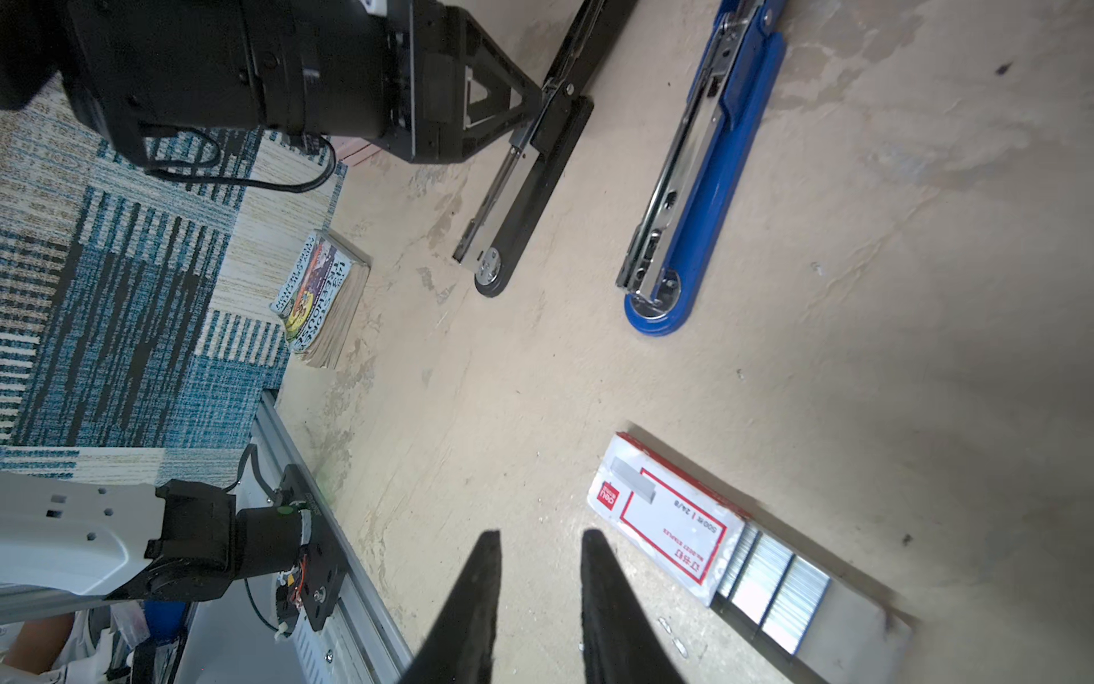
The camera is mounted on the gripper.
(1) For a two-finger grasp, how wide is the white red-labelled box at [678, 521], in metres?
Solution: 0.040
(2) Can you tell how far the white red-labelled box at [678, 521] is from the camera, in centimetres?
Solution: 17.4
